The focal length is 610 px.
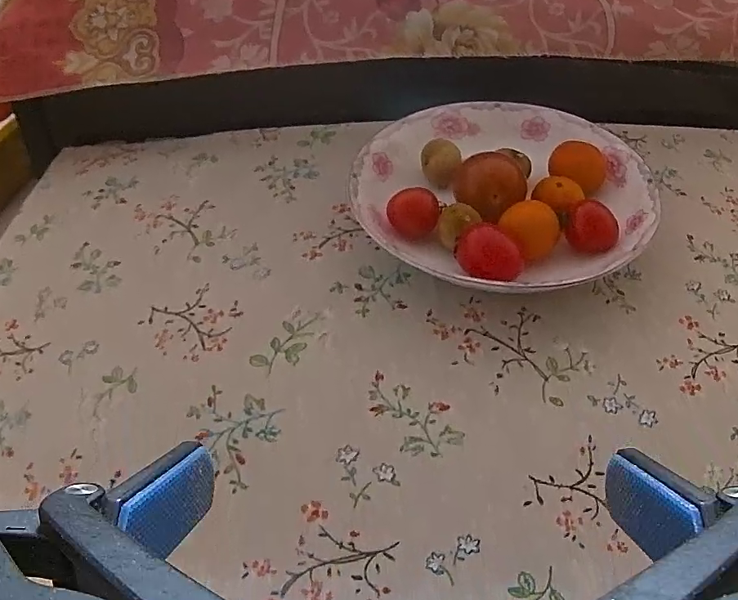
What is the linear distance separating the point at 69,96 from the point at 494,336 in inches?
14.95

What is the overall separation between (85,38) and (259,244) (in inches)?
9.27

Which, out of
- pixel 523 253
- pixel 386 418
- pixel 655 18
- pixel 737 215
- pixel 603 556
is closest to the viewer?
pixel 603 556

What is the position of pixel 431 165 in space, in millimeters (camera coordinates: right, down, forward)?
(37, -82, 365)

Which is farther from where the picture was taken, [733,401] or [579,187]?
[579,187]

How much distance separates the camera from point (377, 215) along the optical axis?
0.339m

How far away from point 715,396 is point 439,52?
0.295 m

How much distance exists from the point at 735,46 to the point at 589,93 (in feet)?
0.432

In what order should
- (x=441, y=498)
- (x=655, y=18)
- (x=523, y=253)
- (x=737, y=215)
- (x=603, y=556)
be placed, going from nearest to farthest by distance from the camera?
(x=603, y=556) < (x=441, y=498) < (x=523, y=253) < (x=737, y=215) < (x=655, y=18)

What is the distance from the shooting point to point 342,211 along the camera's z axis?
37.9cm

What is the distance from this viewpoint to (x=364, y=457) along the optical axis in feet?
0.844

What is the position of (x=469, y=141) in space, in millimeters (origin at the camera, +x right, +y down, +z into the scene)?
(67, -108, 401)

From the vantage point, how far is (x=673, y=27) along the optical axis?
382mm

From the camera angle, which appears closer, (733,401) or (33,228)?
(733,401)

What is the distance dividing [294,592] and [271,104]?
1.141ft

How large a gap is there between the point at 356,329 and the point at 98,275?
6.57 inches

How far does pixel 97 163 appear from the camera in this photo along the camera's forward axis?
0.439 meters

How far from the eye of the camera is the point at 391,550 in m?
0.227

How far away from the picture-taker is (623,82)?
417 mm

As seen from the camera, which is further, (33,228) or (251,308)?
(33,228)

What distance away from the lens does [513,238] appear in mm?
312

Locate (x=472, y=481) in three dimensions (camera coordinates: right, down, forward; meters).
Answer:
(0.043, 0.076, 0.246)

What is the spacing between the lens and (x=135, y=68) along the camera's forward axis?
0.416 m
